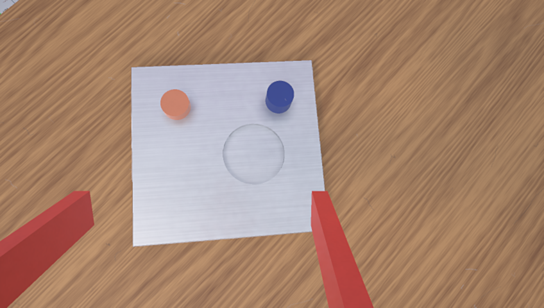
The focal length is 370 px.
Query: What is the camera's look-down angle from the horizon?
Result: around 78 deg
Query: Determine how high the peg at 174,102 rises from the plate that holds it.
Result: around 0.8 cm
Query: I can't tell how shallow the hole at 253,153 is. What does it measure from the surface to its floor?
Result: around 0.4 cm
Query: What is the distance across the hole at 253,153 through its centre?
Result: around 3.8 cm
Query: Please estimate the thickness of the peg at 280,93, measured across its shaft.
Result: around 1.7 cm
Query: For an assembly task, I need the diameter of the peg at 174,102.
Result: around 1.7 cm
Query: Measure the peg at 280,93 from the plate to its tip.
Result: around 1.4 cm
